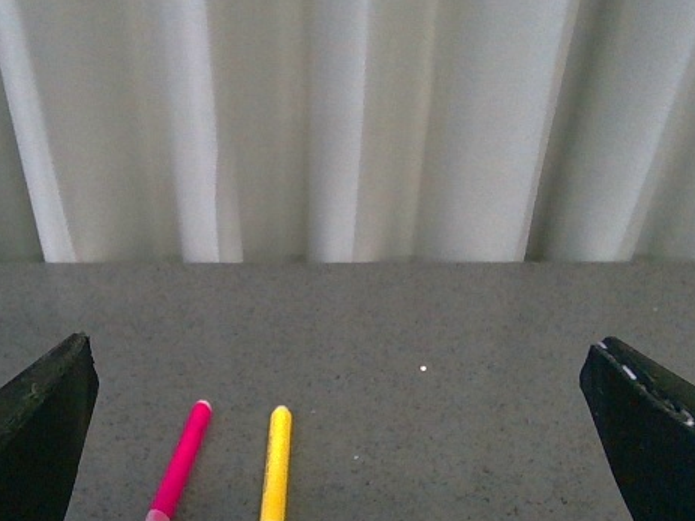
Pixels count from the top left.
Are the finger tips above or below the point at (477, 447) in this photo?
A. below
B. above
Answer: B. above
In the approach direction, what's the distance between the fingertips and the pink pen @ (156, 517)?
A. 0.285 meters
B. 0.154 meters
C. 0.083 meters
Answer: B. 0.154 meters
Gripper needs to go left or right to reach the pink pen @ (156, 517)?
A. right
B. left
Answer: B. left
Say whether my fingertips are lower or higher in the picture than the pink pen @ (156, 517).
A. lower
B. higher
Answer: B. higher
